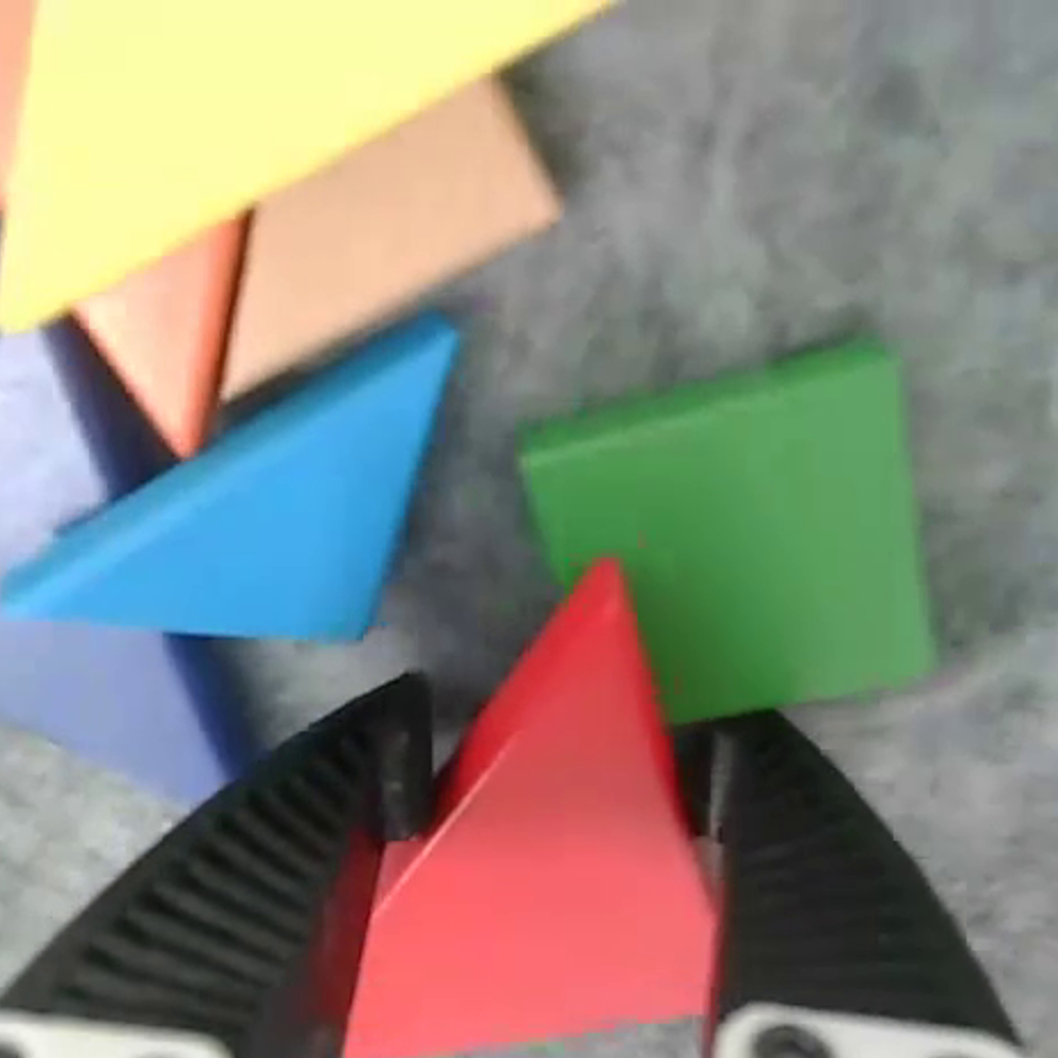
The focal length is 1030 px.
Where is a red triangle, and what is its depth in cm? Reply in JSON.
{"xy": [549, 894], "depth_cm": 11.6}
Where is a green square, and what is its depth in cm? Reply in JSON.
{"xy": [743, 538], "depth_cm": 10.0}
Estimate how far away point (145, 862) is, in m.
0.092
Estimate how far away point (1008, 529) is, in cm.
10.5
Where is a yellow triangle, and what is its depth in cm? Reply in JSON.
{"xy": [220, 117], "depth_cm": 7.1}
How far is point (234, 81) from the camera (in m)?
0.070
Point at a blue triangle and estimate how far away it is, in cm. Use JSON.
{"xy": [252, 515], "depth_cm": 9.6}
